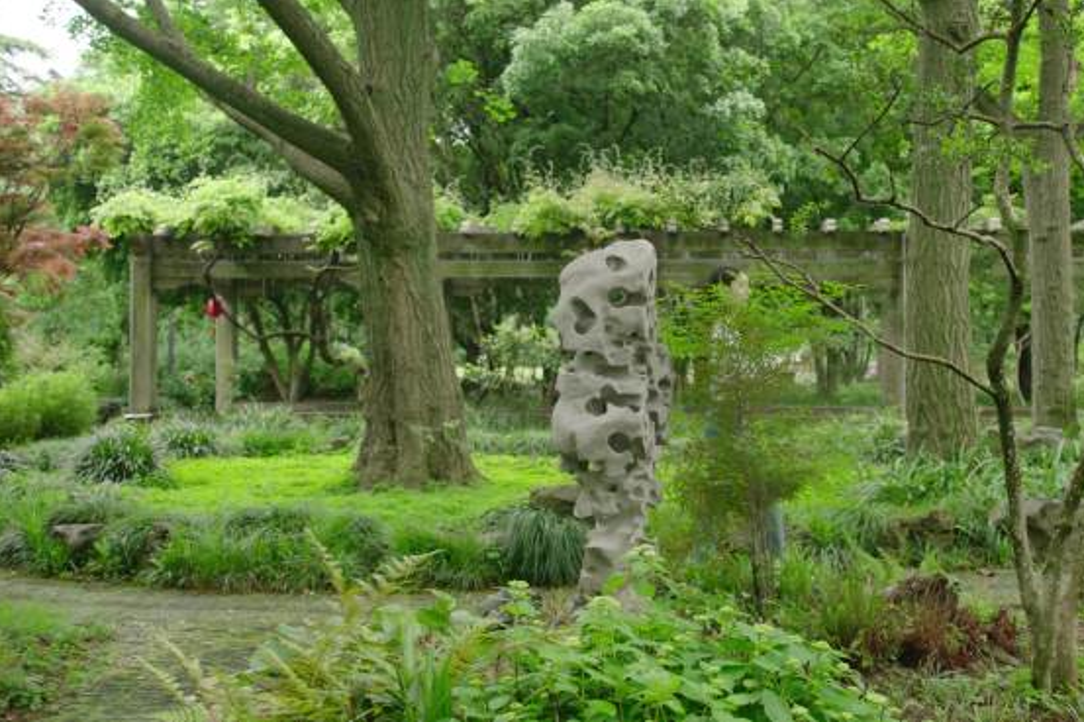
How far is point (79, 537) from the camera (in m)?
7.383
